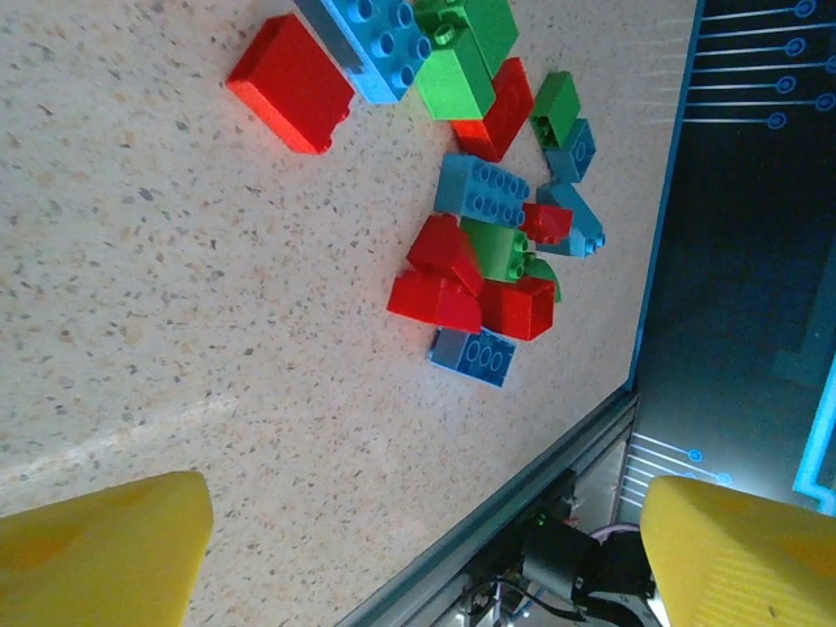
Sideways direction for the red brick located at column 293, row 85 to reach alignment with the gripper, in image terms: right.
The sideways direction that takes the gripper toward the blue brick located at column 379, row 39 is left.
